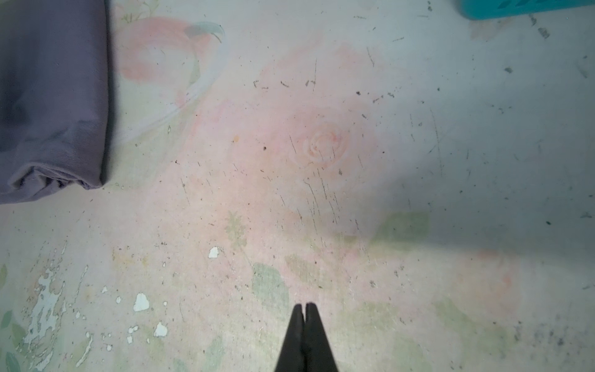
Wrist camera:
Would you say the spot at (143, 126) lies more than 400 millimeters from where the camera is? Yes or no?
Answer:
No
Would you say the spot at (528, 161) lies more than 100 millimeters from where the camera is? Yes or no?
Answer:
Yes
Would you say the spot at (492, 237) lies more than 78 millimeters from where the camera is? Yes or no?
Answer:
Yes
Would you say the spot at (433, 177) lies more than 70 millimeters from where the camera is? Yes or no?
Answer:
Yes
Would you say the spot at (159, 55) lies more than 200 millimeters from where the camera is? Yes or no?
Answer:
Yes
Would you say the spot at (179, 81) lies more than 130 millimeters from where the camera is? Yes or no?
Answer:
Yes
